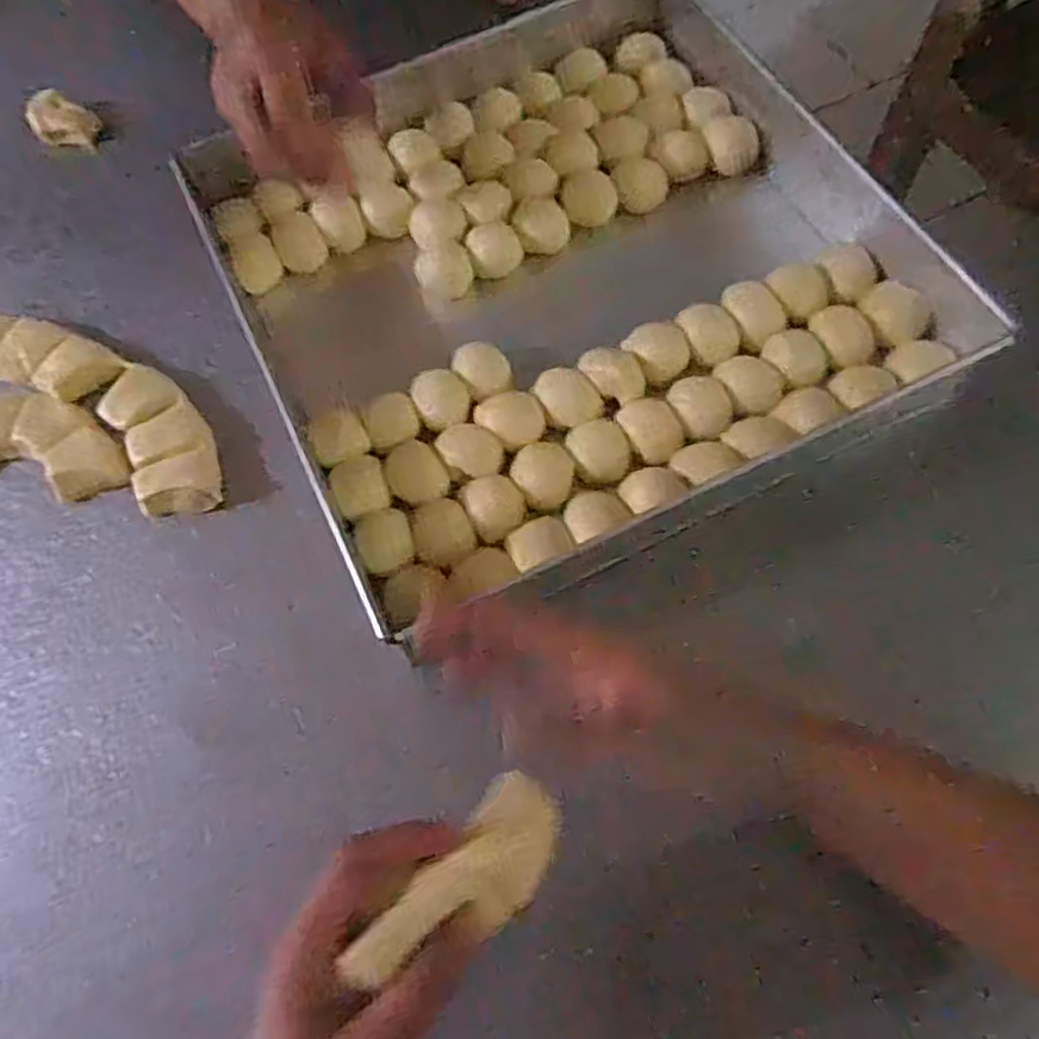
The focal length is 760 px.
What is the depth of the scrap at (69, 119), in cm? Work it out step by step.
Edges: (25, 102), (98, 144)
True size ≈ 7.0 cm
Apparent size = √((98 − 25)² + (144 − 102)²) = 84 px
Distance = focal length × true size ÷ apparent size = 760 × 7.0 ÷ 84 = 63.3 cm
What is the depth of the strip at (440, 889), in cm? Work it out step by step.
Edges: (538, 780), (351, 989)
True size ≈ 11.0 cm
Apparent size = √((538 − 351)² + (989 − 780)²) = 280 px
Distance = focal length × true size ÷ apparent size = 760 × 11.0 ÷ 280 = 29.9 cm
